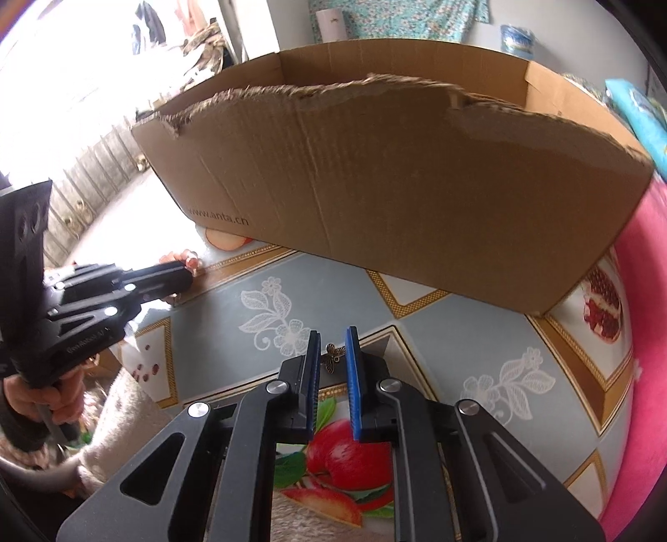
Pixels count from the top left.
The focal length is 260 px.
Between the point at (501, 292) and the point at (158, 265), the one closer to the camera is the point at (501, 292).
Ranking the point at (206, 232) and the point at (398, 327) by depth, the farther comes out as the point at (206, 232).
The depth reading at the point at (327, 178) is 10.4 cm.
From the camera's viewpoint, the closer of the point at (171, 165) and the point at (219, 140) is the point at (219, 140).
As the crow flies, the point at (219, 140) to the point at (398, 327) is 13.4 cm.
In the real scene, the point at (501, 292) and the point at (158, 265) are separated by 22.0 cm, point to point.
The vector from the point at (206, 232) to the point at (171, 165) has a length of 7.3 cm.
